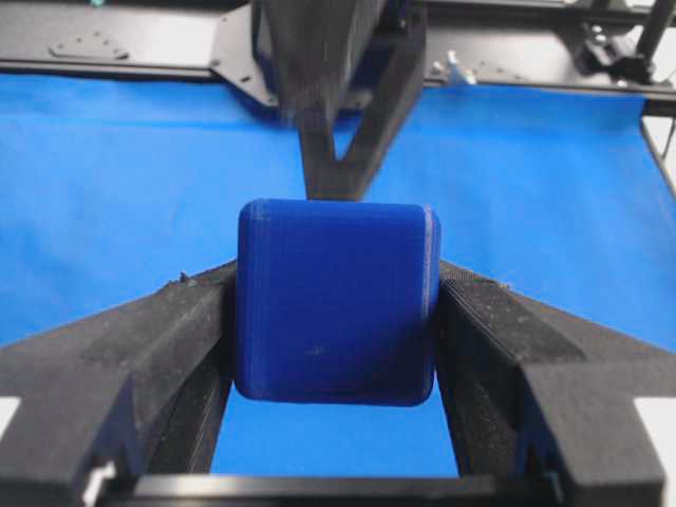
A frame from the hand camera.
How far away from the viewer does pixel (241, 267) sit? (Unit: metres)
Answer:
0.134
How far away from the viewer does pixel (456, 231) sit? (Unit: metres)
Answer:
0.530
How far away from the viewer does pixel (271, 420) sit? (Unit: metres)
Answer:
0.416
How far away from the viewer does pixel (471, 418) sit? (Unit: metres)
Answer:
0.131
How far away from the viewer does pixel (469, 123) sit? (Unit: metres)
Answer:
0.616
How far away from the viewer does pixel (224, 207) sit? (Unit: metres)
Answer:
0.533
